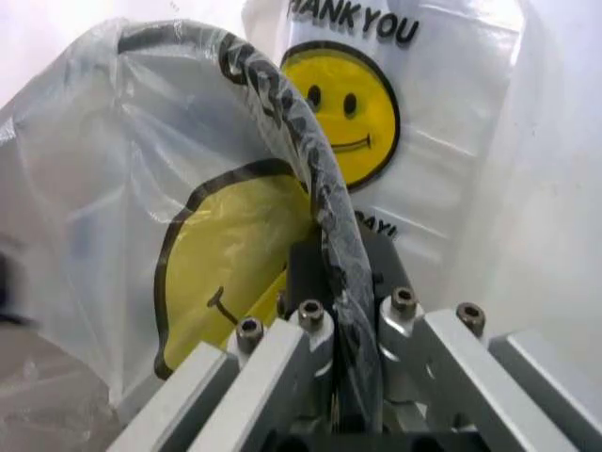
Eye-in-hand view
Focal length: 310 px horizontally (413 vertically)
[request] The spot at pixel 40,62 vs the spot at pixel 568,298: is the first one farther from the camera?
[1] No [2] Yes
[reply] 2
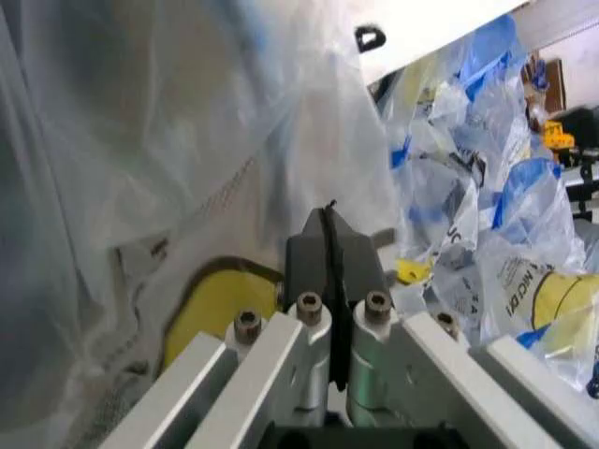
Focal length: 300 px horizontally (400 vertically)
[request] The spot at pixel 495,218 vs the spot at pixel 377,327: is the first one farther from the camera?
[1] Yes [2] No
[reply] 1
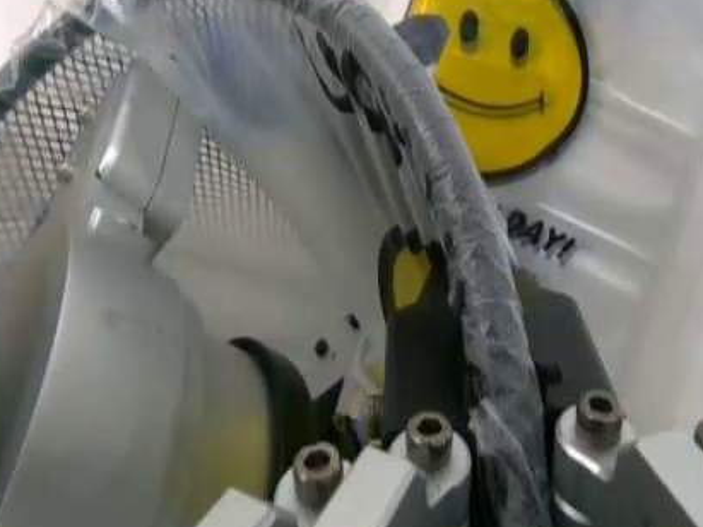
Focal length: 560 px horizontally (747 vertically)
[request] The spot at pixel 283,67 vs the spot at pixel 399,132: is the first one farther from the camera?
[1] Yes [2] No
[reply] 1
